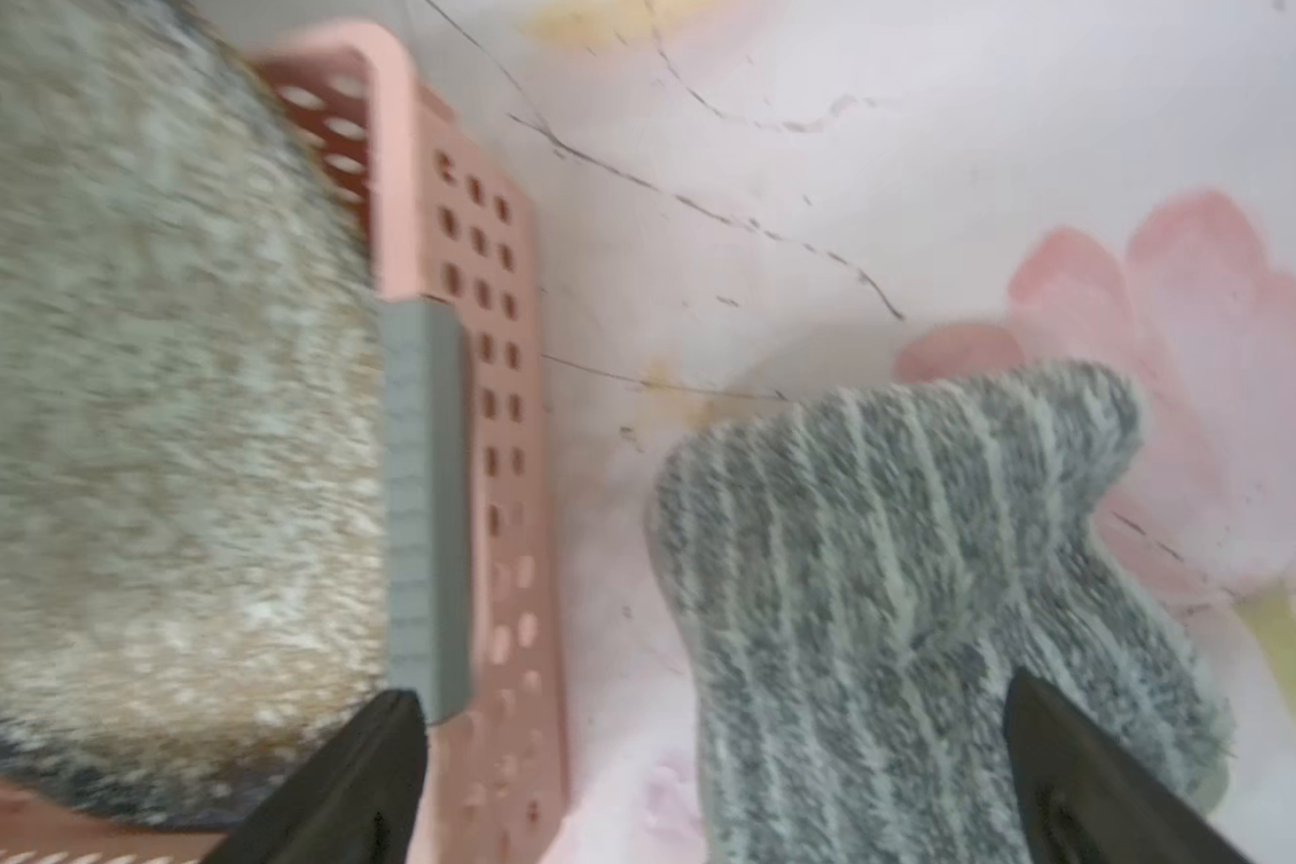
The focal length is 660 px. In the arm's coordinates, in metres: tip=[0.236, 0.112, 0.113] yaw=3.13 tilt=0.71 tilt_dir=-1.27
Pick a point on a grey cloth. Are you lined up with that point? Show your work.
Grey cloth: at (880, 558)
Going straight down, the gripper lands at: (768, 645)
Gap right in the picture ≈ 0.024 m
Gap up in the picture ≈ 0.017 m
Picture right, in the arm's axes = (cos(yaw), sin(yaw)) = (cos(3.13), sin(3.13)) = (-1.000, 0.012)
Picture up, in the arm's axes = (-sin(yaw), cos(yaw)) = (-0.012, -1.000)
Move = gap right × picture right + gap up × picture up = 0.024 × (-1.000, 0.012) + 0.017 × (-0.012, -1.000) = (-0.024, -0.017) m
New position = tip + move = (0.236, 0.112) + (-0.024, -0.017) = (0.212, 0.095) m
Distance to move = √((-0.024)² + (-0.017)²) = 0.029 m
Lined up (within 0.02 m)? 0.029 ≥ 0.02, so no
